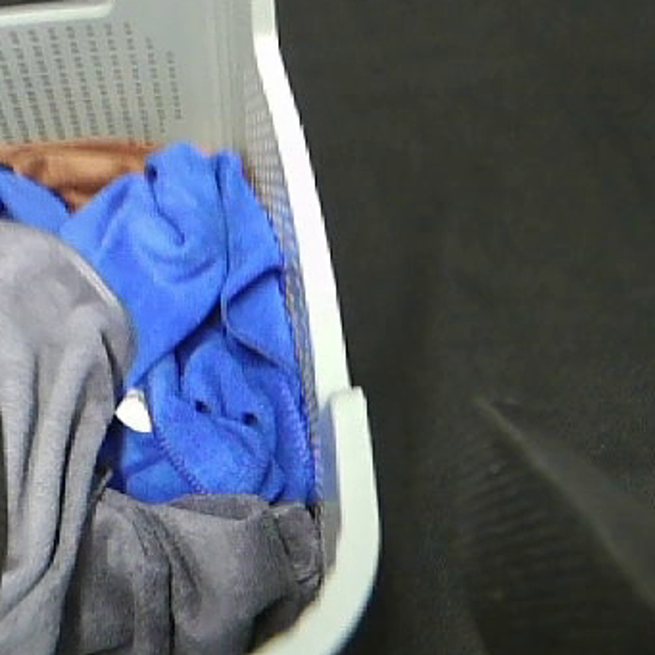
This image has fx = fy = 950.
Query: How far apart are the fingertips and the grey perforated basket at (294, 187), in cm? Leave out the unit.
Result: 24.9
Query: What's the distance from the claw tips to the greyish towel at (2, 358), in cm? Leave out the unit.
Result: 30.4
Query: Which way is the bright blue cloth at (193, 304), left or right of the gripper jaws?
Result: left
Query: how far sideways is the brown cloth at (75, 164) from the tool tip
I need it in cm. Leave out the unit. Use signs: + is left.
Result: +8.3
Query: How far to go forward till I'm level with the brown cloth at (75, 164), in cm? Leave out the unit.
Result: 42.5
